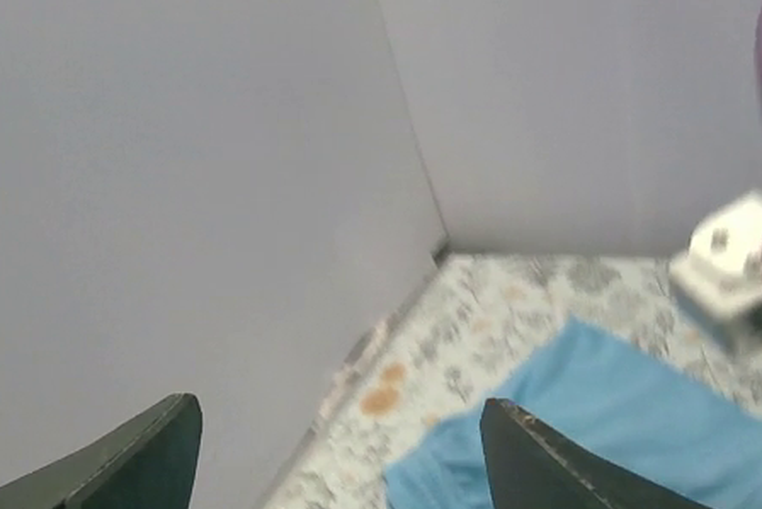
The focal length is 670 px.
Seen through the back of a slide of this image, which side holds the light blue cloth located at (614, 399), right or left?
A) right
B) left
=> B
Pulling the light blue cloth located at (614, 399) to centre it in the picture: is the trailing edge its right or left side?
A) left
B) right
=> B
